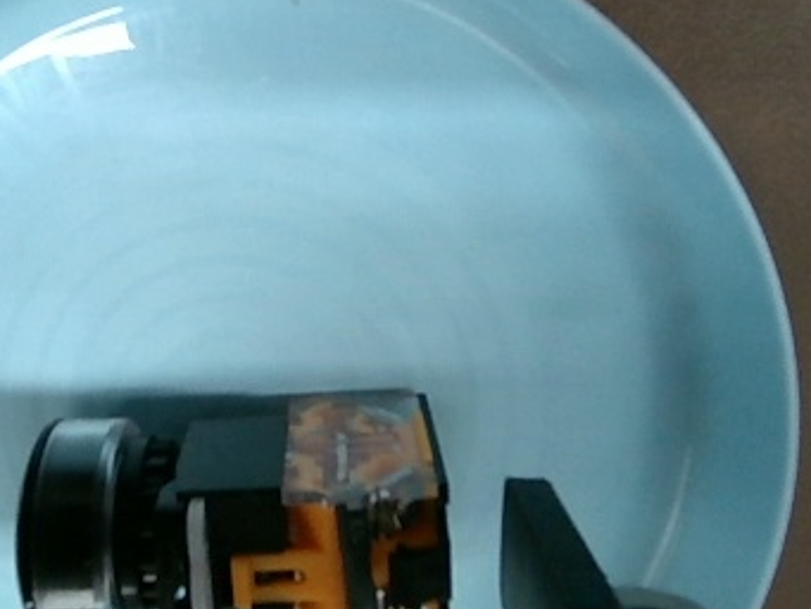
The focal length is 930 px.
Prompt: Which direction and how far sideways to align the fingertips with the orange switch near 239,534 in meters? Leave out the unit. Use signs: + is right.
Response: 0.003

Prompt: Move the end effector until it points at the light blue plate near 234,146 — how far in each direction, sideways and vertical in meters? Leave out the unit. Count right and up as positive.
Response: [0.001, 0.068]

